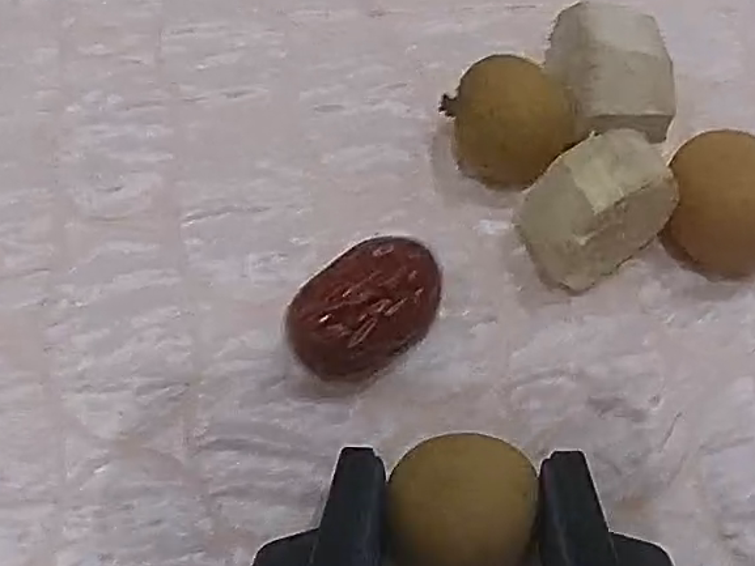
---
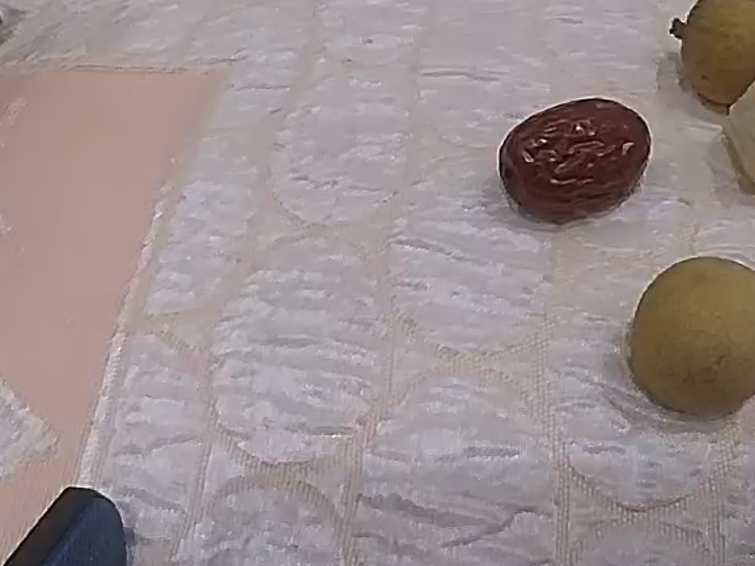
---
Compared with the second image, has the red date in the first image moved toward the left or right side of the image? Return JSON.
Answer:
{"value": "left"}
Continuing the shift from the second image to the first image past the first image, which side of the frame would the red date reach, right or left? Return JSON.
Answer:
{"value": "left"}
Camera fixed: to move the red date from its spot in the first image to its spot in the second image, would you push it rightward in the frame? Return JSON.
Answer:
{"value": "yes"}
